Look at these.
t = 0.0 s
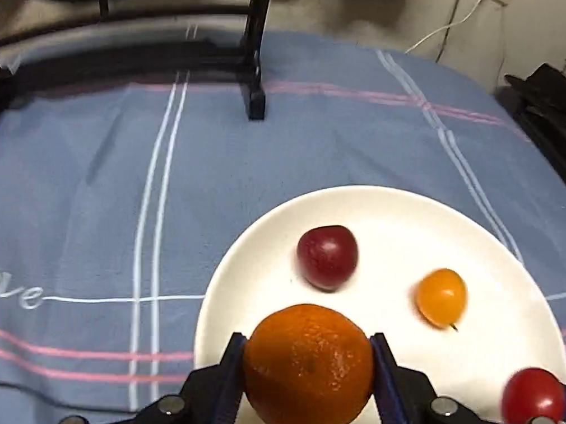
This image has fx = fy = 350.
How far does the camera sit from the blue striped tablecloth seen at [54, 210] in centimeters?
21.7 cm
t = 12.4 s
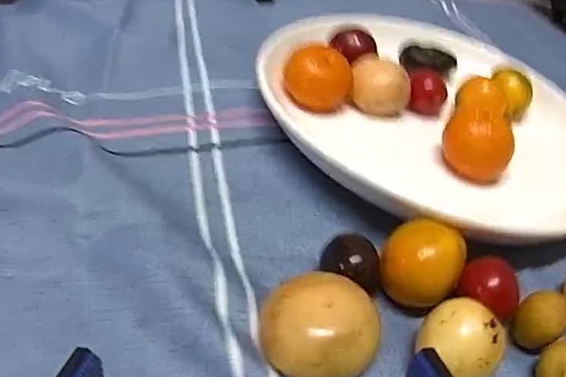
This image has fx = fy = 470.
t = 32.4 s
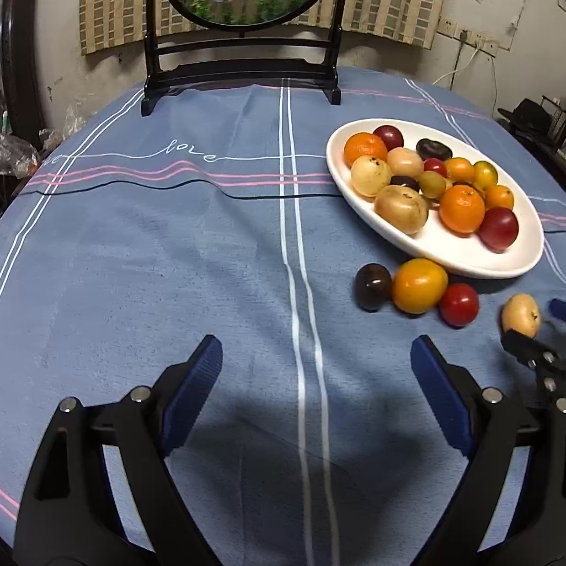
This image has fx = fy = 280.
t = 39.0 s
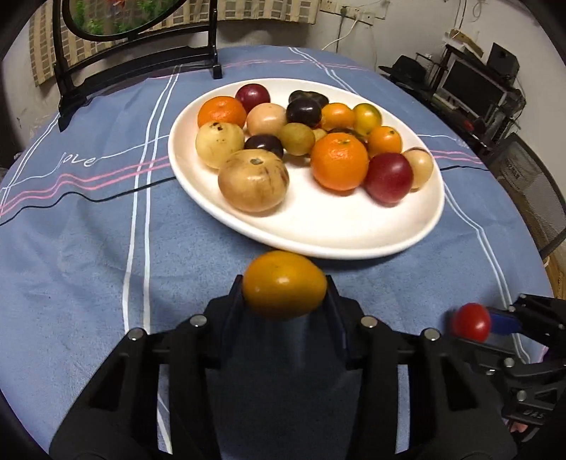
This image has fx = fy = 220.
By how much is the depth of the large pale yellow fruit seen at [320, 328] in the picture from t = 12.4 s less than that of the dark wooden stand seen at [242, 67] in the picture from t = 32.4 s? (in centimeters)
25.5 cm
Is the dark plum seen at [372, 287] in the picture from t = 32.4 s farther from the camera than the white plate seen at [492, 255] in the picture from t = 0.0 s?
no
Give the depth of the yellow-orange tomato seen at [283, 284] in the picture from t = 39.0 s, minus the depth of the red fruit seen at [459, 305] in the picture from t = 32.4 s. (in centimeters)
-7.9 cm
